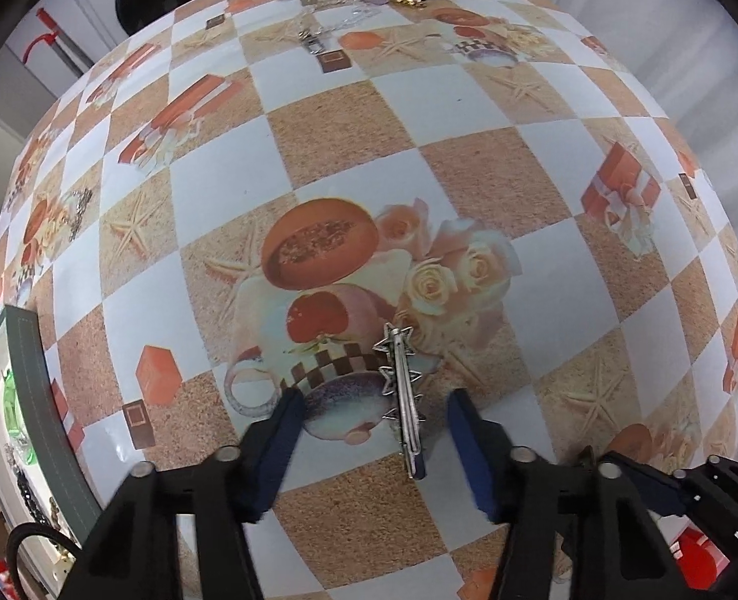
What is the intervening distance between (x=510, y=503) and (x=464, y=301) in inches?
3.39

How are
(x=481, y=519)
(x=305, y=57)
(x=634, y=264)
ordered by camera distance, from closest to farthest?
(x=481, y=519)
(x=634, y=264)
(x=305, y=57)

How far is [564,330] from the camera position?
4.95 inches

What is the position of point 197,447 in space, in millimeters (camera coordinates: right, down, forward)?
(-82, 68, 118)

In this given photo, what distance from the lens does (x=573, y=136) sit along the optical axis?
14.8 cm

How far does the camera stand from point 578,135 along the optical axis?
148mm

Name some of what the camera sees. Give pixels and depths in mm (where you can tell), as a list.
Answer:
- clasp (312, 41)
- silver hair clip (403, 398): 117 mm
- grey-rimmed jewelry box (32, 373)
- checked tablecloth (472, 122): 148 mm

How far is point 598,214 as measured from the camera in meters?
0.137

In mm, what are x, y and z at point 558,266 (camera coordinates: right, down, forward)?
(93, -18, 132)

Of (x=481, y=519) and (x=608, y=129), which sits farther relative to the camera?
(x=608, y=129)

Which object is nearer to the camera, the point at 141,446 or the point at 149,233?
the point at 141,446

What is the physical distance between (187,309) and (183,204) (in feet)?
0.194

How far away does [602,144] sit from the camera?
14.8 centimetres

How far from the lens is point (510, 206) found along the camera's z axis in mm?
137

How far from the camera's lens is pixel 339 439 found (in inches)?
4.67

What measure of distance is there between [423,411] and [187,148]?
0.195m

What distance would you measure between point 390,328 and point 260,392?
0.062 metres

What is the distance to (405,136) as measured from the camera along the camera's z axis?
14.5cm
